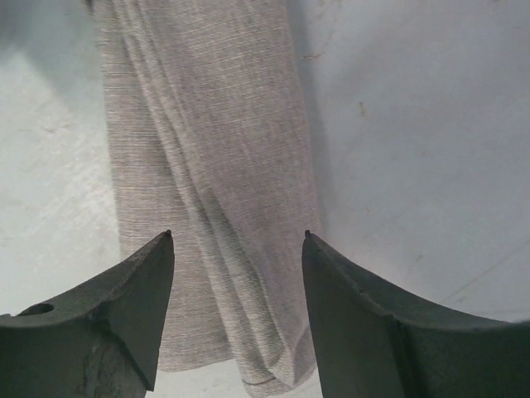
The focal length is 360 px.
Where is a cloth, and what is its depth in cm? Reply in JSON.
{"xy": [212, 167], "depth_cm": 15.5}
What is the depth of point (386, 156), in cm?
18.4
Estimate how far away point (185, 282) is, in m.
0.187
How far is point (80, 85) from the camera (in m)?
0.176
